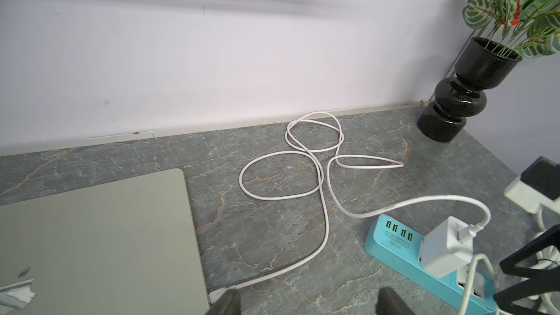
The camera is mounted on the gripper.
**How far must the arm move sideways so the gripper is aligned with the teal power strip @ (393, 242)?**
118 mm to the right to line up with the teal power strip @ (393, 242).

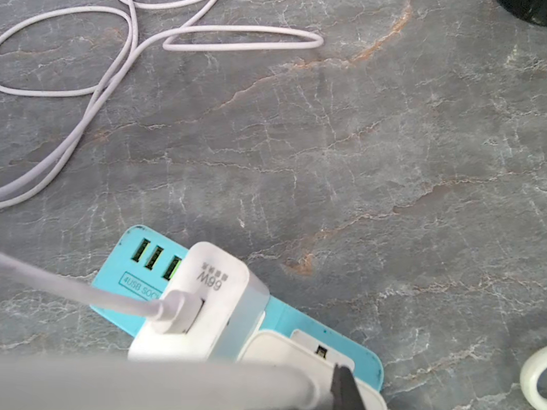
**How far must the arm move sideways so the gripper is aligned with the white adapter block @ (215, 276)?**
34 mm to the left to line up with the white adapter block @ (215, 276).

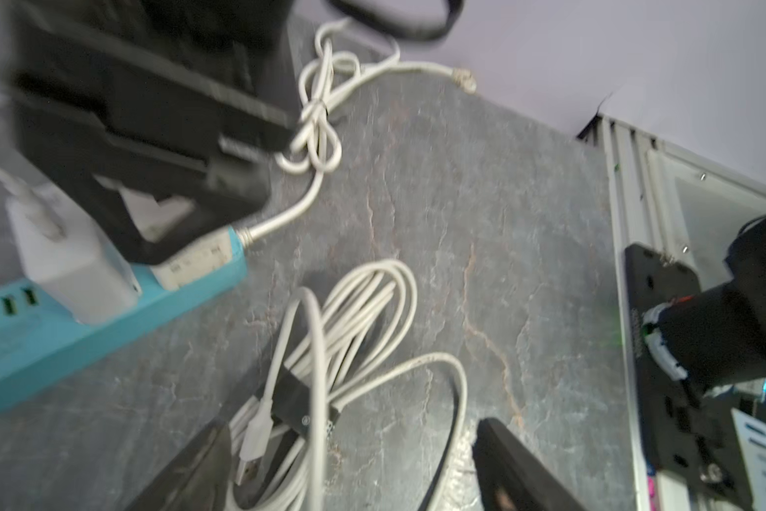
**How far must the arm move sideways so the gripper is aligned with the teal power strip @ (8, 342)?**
171 mm to the left to line up with the teal power strip @ (8, 342).

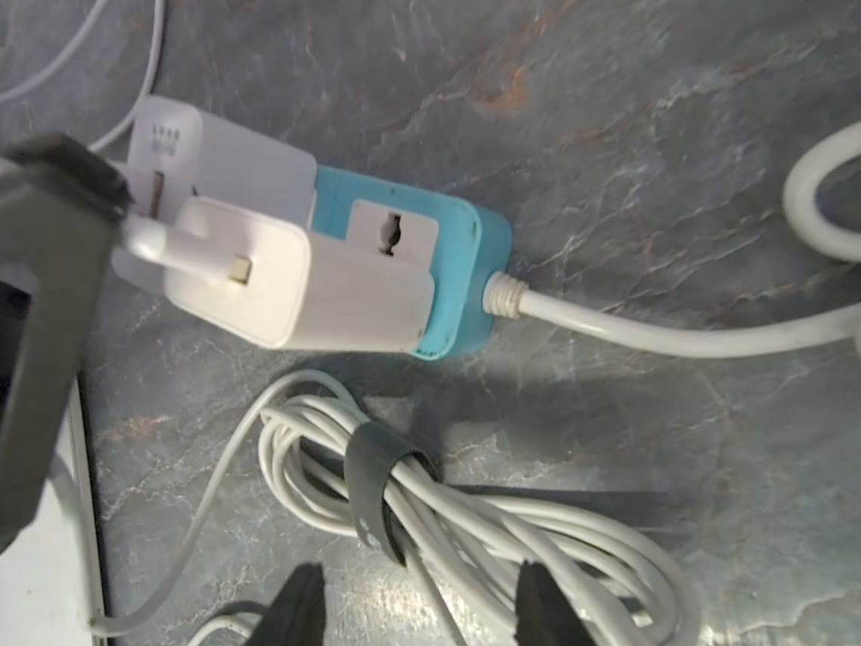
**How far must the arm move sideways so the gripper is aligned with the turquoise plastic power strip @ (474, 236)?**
17 mm to the right to line up with the turquoise plastic power strip @ (474, 236).

